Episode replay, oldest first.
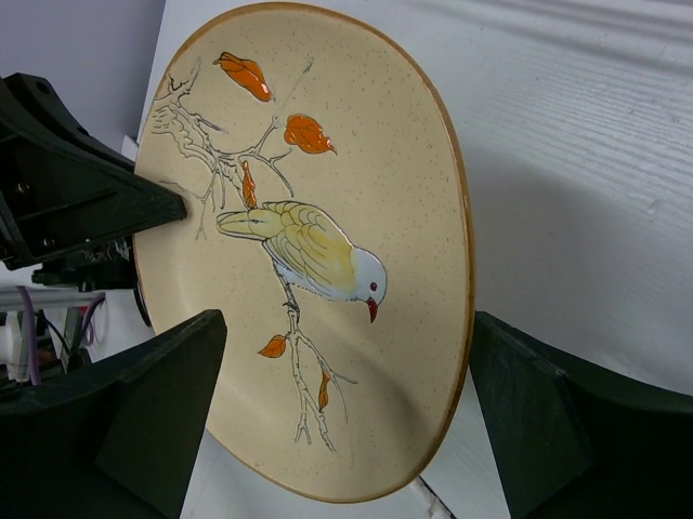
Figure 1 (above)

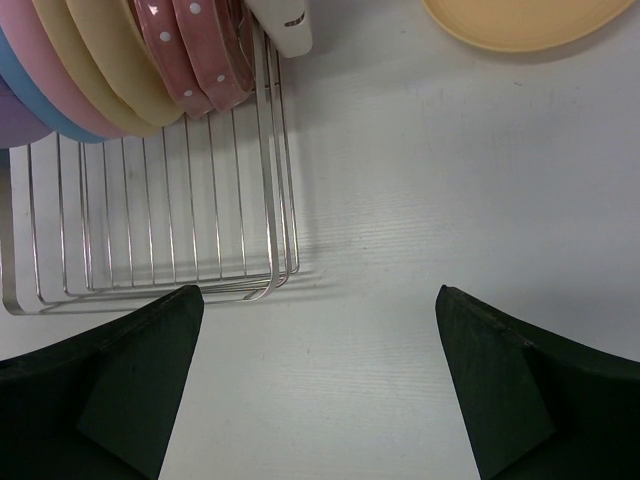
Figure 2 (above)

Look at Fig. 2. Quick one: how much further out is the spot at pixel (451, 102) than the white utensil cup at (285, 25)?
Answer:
0.05 m
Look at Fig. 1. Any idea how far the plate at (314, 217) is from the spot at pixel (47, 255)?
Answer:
0.15 m
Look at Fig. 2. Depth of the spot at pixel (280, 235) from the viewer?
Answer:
0.41 m
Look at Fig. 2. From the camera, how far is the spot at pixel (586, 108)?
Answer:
0.33 m
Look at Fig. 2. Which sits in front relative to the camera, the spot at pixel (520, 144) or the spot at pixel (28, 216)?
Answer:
The spot at pixel (520, 144)
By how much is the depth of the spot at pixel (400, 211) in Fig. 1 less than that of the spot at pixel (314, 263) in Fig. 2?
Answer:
0.27 m
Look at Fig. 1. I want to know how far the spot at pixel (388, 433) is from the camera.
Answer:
0.15 m
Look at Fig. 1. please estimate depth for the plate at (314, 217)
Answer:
0.17 m
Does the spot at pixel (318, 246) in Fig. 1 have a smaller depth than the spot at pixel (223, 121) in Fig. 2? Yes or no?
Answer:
Yes
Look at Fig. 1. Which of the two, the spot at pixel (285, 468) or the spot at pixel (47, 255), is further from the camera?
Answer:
The spot at pixel (47, 255)
